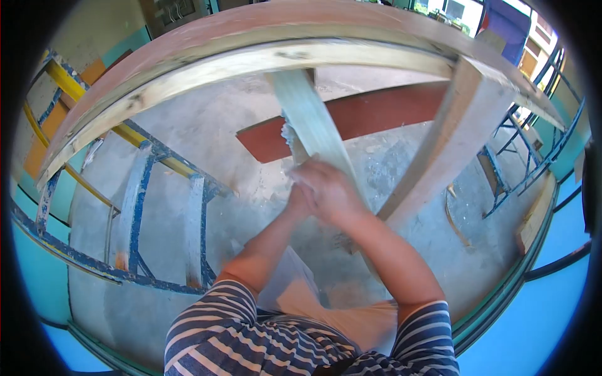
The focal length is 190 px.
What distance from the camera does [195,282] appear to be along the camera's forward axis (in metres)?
0.559

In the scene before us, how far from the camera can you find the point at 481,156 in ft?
2.852

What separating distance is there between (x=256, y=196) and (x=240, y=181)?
0.444 feet

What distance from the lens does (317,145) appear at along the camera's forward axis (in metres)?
0.437

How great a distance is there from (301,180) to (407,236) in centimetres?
86.0

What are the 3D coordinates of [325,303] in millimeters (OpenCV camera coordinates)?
(90, 502, 734)

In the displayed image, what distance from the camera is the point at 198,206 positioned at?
2.267 ft

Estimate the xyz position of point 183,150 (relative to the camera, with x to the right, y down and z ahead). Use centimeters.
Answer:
(-88.1, -28.3, 117.3)

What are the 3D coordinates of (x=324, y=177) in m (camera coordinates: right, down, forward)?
(0.028, -0.017, 0.277)

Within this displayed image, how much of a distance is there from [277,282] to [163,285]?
1.189ft

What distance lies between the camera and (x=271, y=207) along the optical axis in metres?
1.002

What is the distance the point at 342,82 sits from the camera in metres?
1.469

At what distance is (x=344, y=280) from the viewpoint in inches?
31.17

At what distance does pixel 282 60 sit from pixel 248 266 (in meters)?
0.384

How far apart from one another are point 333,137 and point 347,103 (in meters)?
0.232

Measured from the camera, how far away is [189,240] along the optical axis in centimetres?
63.4

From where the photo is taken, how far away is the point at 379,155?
1.116 m
